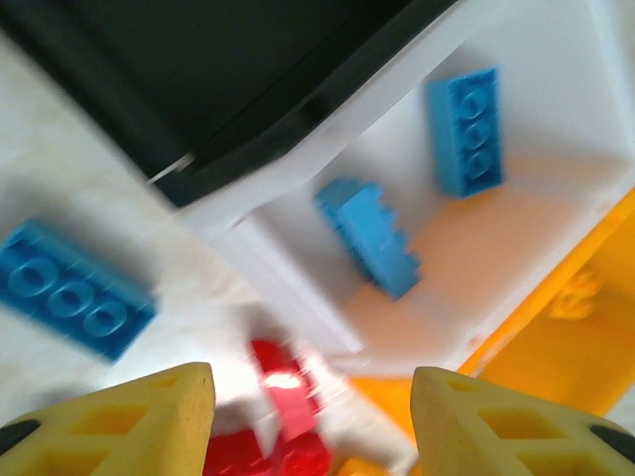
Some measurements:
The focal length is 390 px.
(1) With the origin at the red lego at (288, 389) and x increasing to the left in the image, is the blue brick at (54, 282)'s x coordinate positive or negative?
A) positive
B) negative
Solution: A)
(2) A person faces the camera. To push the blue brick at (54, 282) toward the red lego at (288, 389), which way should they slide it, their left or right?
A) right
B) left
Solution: B)
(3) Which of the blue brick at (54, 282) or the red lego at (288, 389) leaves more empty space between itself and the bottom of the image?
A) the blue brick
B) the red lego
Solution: A)
